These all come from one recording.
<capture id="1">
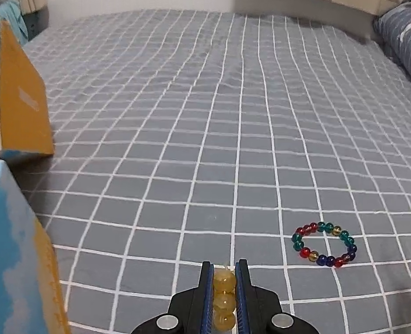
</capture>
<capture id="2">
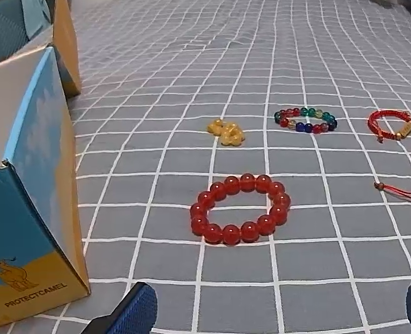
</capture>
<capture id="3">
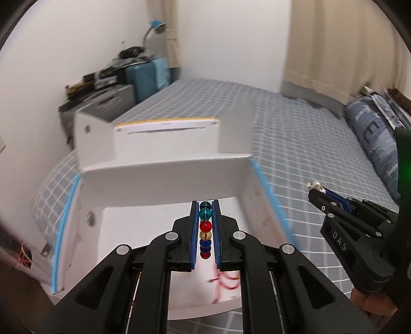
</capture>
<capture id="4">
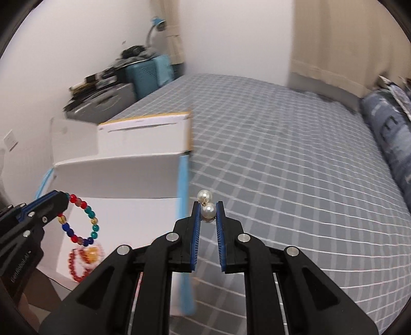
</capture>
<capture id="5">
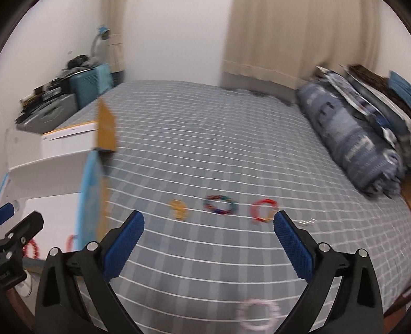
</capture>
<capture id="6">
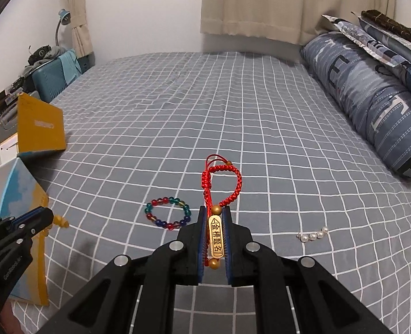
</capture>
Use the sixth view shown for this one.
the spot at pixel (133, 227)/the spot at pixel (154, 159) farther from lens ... the spot at pixel (154, 159)
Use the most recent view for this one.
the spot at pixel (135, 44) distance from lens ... 35.3 inches
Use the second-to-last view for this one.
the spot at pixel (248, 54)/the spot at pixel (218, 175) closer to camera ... the spot at pixel (218, 175)
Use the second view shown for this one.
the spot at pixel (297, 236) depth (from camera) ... 8.3 inches
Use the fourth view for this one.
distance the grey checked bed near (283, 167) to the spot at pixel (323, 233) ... 8.6 inches
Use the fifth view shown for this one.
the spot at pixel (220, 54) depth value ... 36.6 inches
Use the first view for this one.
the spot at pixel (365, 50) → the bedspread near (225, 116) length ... 29.6 inches
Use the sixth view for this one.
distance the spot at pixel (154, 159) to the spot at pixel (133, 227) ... 5.9 inches
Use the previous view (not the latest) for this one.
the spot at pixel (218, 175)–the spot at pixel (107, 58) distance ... 52.9 inches
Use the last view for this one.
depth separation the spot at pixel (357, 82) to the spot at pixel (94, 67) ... 20.8 inches
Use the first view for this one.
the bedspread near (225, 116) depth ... 17.8 inches
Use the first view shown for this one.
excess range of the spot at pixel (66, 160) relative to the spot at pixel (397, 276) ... 5.4 inches
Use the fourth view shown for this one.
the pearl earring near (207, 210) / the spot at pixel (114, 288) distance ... 3.2 inches
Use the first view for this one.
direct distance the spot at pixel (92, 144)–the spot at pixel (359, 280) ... 15.2 inches
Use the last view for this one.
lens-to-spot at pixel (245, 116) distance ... 19.0 inches
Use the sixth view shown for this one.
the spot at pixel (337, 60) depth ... 18.5 inches
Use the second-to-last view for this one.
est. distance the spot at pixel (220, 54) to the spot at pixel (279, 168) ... 36.2 inches
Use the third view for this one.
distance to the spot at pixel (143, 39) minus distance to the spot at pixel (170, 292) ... 28.0 inches
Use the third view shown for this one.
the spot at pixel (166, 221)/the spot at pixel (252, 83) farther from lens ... the spot at pixel (252, 83)
